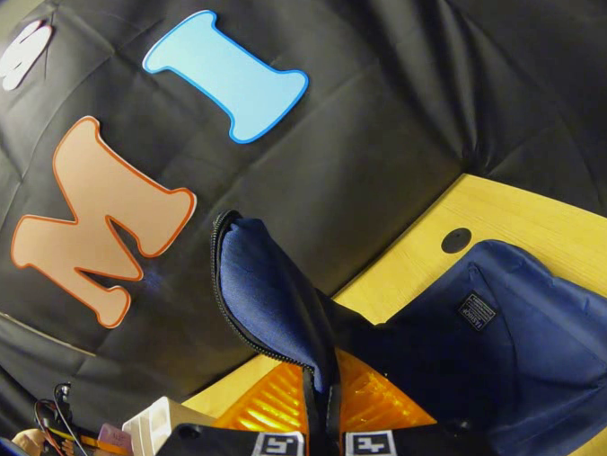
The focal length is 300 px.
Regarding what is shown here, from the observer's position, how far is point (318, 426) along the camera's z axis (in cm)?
7.3

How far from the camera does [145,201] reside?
44.4 centimetres

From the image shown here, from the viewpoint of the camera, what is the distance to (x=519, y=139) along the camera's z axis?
0.487m

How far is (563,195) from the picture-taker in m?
0.476

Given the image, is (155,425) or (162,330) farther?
(162,330)

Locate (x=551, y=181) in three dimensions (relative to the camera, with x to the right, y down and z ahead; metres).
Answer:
(0.590, -0.132, 0.489)

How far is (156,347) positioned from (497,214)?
2.535 feet

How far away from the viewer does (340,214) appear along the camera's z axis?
1.735 feet

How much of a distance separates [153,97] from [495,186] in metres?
0.651

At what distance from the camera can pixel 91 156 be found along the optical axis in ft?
1.297

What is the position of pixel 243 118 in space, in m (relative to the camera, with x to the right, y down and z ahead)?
(-0.102, -0.207, 0.442)

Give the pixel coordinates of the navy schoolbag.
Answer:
(523, 349)

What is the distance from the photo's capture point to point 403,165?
0.517 meters

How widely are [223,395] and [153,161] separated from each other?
0.641m

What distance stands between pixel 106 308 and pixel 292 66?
63.7 centimetres

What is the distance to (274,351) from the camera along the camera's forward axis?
11.7 cm

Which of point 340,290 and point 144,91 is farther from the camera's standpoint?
point 340,290

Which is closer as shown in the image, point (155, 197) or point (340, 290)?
point (155, 197)
